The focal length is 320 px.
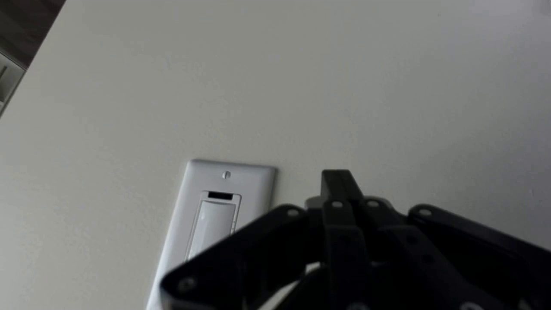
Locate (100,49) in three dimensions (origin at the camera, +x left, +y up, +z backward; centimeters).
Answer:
(19.1, 11.5, -34.7)

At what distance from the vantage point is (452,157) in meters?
0.239

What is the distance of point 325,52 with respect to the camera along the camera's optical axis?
296 millimetres

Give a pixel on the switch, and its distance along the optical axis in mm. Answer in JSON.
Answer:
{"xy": [215, 219], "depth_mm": 242}

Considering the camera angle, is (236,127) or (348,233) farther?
(236,127)

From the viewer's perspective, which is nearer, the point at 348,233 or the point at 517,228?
the point at 348,233

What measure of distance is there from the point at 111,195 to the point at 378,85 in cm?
24.9

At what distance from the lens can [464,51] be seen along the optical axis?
0.900ft

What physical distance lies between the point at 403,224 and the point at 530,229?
0.537 feet

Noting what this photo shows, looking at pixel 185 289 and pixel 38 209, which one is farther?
pixel 38 209

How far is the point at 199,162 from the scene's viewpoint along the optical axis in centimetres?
26.8

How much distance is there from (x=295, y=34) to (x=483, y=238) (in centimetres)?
25.8

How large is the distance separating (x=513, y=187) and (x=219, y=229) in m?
0.214

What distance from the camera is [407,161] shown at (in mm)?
243

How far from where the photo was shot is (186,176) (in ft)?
0.869

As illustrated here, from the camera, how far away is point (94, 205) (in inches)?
10.76

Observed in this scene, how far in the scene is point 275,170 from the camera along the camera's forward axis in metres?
0.256

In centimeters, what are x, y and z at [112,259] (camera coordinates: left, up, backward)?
(12.9, -8.3, -25.2)
